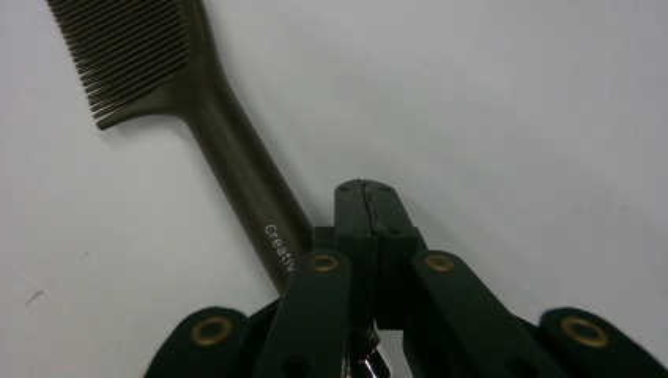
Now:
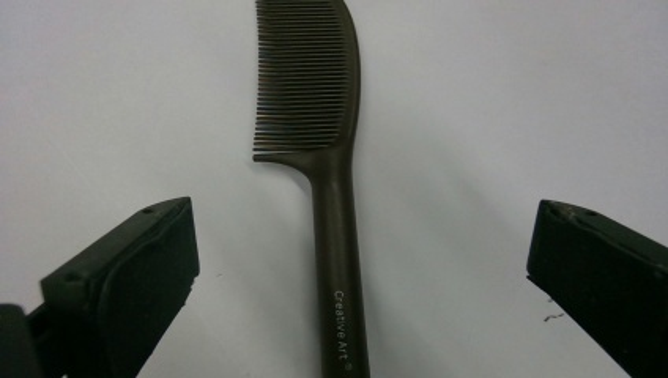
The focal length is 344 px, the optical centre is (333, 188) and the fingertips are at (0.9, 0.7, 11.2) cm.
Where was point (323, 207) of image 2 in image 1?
[208, 136]
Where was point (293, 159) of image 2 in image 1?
[148, 103]
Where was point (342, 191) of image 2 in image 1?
[221, 106]
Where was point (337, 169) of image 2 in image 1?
[206, 82]
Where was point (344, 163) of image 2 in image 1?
[211, 71]
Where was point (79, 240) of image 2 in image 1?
out of view
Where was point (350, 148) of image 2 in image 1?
[213, 56]
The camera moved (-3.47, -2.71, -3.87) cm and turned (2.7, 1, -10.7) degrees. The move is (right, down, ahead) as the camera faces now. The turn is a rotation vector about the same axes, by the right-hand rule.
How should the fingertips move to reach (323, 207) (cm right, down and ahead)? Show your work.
Match in image 1: (208, 136)
Lens distortion: small
Corrected for the turn = (208, 136) rotated by (-2.7, -1, 10.7) degrees = (213, 129)
Parallax in x = 213 - 323 = -110 px
Pixels from centre = 213 - 333 = -120 px
Depth = (focal length * move right - pixels from centre * move ahead) / parallax = (344 * (-3.47) - (-120) * (-3.87)) / (-110) = (-1193.68 - 464.4) / (-110) = -1658.08 / (-110) = 15.1 cm
Right of the camera = (x - centre x) * depth / focal length = (323 - 333) * 15.1 / 344 = -0.4 cm
Down from the camera = (y - centre y) * depth / focal length = (207 - 188) * 15.1 / 344 = 0.8 cm
Offset = (right, down, depth) - fingertips = (-0.4, 0.8, 15.1) - (0.9, 0.7, 11.2) = (-1.3, 0.1, 3.9) cm
Would closing now pinch that exact spot? no
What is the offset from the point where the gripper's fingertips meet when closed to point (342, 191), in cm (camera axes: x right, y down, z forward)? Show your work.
Match in image 1: (221, 106)
Lens distortion: small
Corrected for the turn = (221, 106) rotated by (-2.7, -1, 10.7) degrees = (231, 103)
Parallax in x = 231 - 342 = -111 px
Pixels from centre = 231 - 333 = -102 px
Depth = (focal length * move right - pixels from centre * move ahead) / parallax = (344 * (-3.47) - (-102) * (-3.87)) / (-111) = (-1193.68 - 394.74) / (-111) = -1588.42 / (-111) = 14.3 cm
Right of the camera = (x - centre x) * depth / focal length = (342 - 333) * 14.3 / 344 = 0.4 cm
Down from the camera = (y - centre y) * depth / focal length = (191 - 188) * 14.3 / 344 = 0.1 cm
Offset = (right, down, depth) - fingertips = (0.4, 0.1, 14.3) - (0.9, 0.7, 11.2) = (-0.5, -0.6, 3.1) cm
Would closing now pinch that exact spot? no
